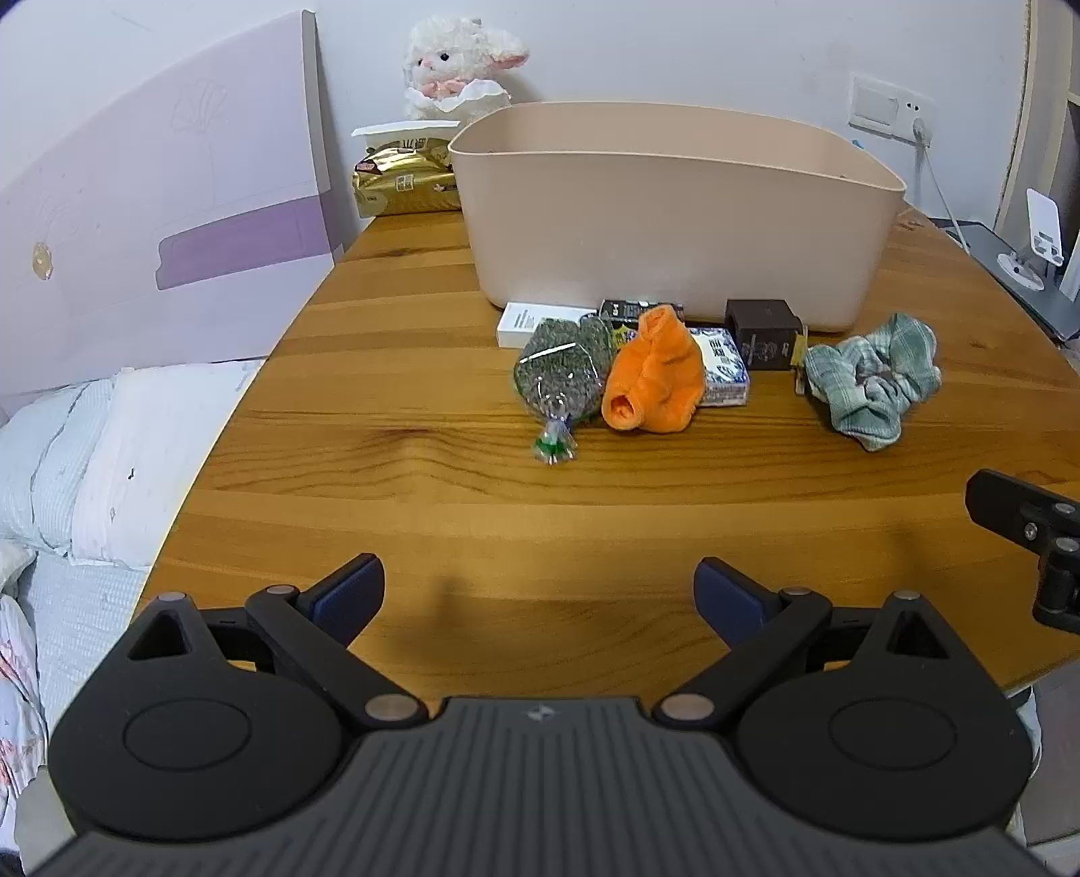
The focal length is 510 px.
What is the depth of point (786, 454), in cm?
24.3
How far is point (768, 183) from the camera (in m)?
0.230
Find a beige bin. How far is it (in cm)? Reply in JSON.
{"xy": [699, 208], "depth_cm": 25.0}
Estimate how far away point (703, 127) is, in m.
0.375
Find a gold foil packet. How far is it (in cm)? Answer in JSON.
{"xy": [403, 175], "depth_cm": 47.9}
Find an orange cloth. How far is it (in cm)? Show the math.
Position in the image: (654, 391)
Endpoints: (633, 428), (684, 326)
Apparent size = sqrt((684 - 633)^2 + (428 - 326)^2) = 114 px
Real size ≈ 5.7 cm
Distance = focal length * real size / apparent size = 510 * 5.7 / 114 = 25.5 cm
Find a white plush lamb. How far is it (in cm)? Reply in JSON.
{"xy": [455, 59], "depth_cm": 47.0}
